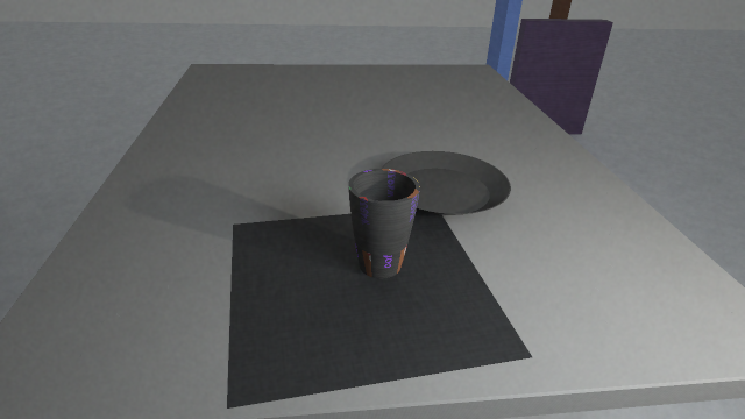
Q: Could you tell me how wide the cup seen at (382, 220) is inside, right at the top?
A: 2.4 in.
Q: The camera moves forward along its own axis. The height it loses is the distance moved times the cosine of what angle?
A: 58 degrees.
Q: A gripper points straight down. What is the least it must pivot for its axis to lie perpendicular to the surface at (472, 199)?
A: 0 degrees.
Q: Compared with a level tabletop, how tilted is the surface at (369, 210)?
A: 86 degrees.
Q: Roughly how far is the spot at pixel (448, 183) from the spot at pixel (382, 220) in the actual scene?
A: 9.9 in.
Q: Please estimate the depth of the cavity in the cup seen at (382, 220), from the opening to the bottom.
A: 3.7 in.
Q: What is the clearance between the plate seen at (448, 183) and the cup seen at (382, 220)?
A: 2.8 in.
